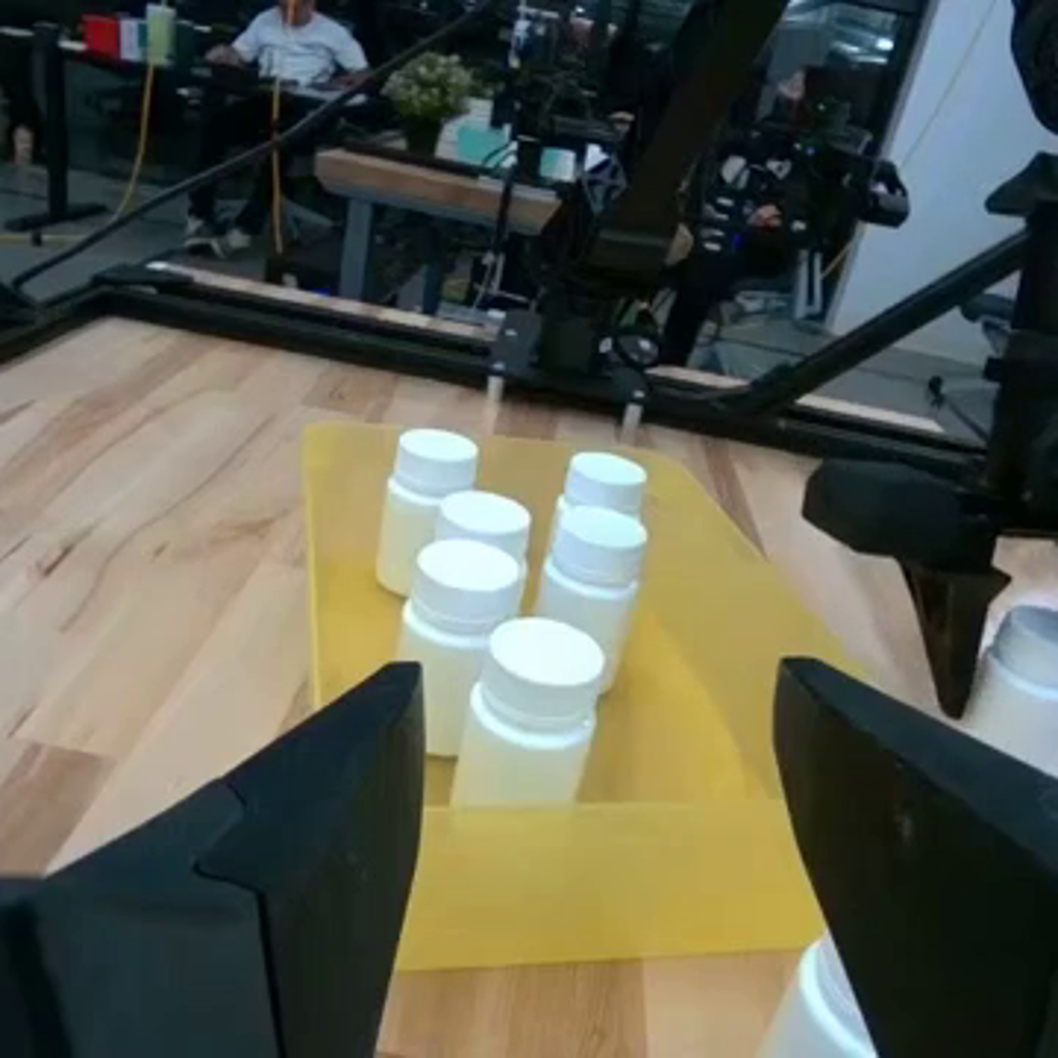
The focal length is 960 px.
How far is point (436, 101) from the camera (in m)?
1.953
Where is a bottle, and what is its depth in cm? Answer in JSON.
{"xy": [533, 692], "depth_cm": 27.4}
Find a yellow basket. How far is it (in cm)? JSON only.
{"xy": [645, 871], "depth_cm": 25.6}
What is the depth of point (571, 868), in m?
0.249
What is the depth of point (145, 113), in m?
3.745
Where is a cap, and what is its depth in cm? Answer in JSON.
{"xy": [436, 465], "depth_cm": 41.2}
